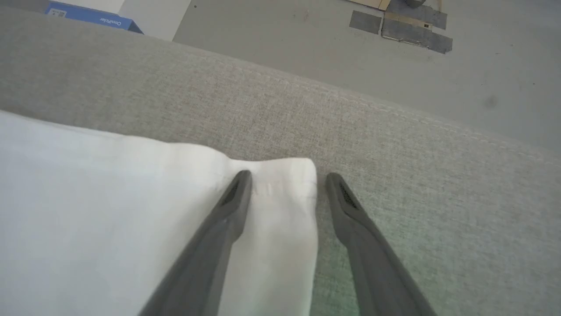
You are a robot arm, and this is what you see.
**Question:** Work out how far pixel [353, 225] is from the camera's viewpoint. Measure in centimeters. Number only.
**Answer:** 7.8

